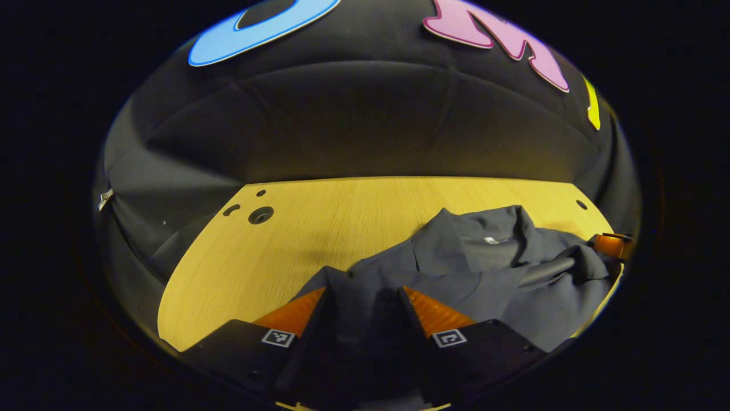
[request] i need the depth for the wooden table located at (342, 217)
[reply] 291 millimetres
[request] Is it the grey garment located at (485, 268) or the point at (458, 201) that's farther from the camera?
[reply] The point at (458, 201)
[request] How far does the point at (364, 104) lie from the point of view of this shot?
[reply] 235 millimetres
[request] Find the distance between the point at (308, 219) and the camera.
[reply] 293 millimetres
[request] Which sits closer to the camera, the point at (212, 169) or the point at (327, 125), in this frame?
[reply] The point at (327, 125)
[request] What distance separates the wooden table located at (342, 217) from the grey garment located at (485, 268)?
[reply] 227 millimetres
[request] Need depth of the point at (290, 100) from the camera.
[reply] 219 millimetres
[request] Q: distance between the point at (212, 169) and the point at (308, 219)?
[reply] 325 millimetres
